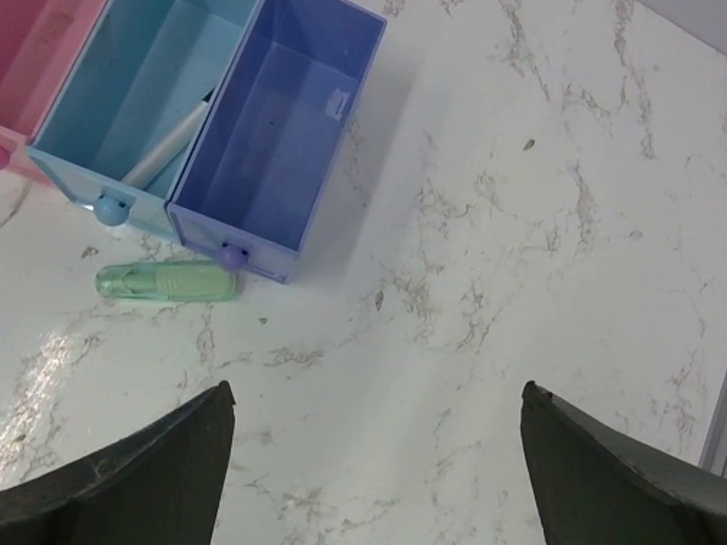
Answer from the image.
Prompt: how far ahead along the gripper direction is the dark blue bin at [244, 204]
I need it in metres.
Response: 0.227 m

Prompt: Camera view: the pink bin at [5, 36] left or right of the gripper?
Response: left

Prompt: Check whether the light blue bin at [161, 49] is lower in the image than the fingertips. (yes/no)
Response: no

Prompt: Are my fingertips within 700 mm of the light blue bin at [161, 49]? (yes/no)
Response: yes

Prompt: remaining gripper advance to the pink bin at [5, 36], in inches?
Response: 11.1 in

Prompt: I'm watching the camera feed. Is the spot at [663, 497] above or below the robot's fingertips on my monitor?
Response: below

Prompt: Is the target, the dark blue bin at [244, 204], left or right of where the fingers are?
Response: left

